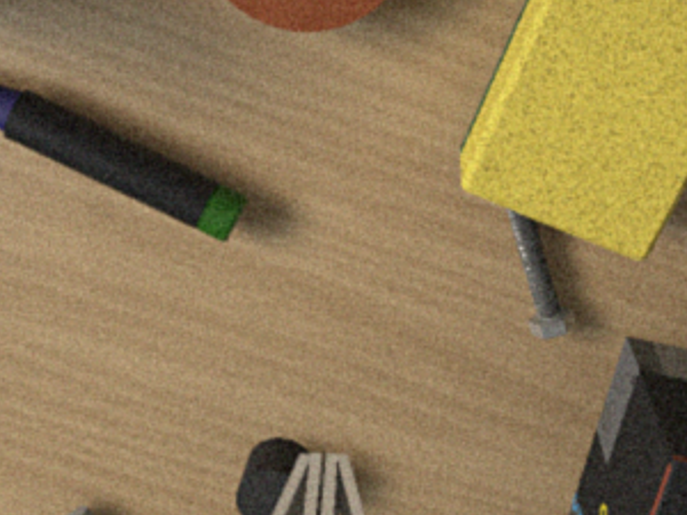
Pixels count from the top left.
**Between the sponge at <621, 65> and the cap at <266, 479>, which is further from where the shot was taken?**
the cap

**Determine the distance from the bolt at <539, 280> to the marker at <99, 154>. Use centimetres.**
14cm

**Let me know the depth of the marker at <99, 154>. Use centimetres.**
30cm

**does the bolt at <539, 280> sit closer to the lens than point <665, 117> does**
no

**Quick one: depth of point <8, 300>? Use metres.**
0.34m

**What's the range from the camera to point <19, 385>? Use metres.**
0.35m

